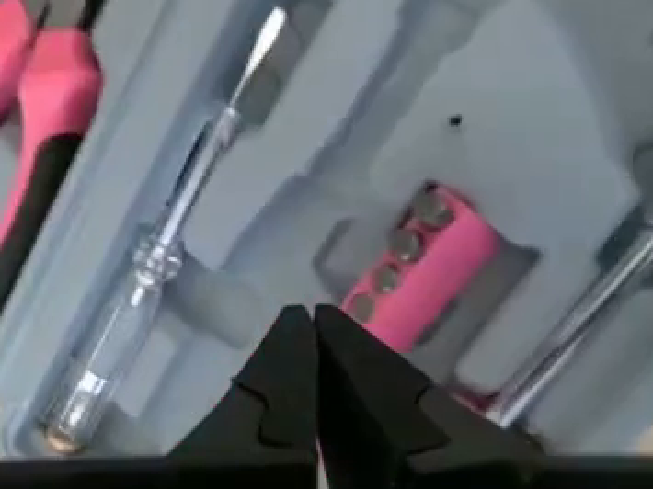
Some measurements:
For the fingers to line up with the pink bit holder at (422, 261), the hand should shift 2.5 cm right.
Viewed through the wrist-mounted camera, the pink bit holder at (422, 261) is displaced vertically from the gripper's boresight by 0.5 cm up.
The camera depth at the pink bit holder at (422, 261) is 13.5 cm.
